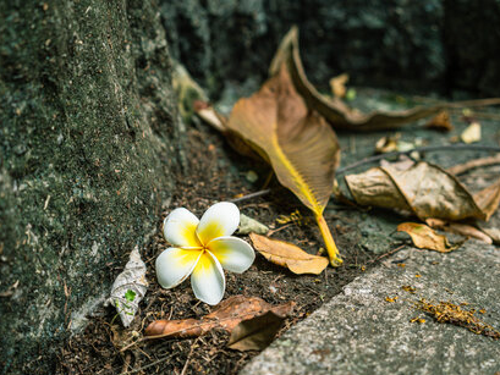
Which one is more distant from the lens: the white plumeria flower or the brown leaf on soil @ (344, 110)?
Seen from the camera, of the white plumeria flower and the brown leaf on soil @ (344, 110) the further one is the brown leaf on soil.

What depth does the camera see the plumeria petal @ (208, 280) at?
The plumeria petal @ (208, 280) has a depth from the camera of 43.6 cm.

Relative to the spot at (132, 329), how far back does the spot at (322, 76) sit?
In this image, the spot at (322, 76) is behind the spot at (132, 329) by roughly 41.0 cm.

Quick sanity check: the spot at (459, 312) more than 72 cm out from the camera?
Nope

Tell me the distance between the camera and the spot at (106, 192).
The spot at (106, 192) sits 44.2 cm from the camera.

In three-dimensional space, how far apart are the spot at (132, 329) and the brown leaf on soil @ (344, 110)?
The real-world distance between the spot at (132, 329) and the brown leaf on soil @ (344, 110) is approximately 35.7 cm.

Quick check: how far is the plumeria petal @ (208, 280) from the white plumeria flower @ (203, 251)?
The estimated distance from the white plumeria flower @ (203, 251) to the plumeria petal @ (208, 280) is 2.3 cm.

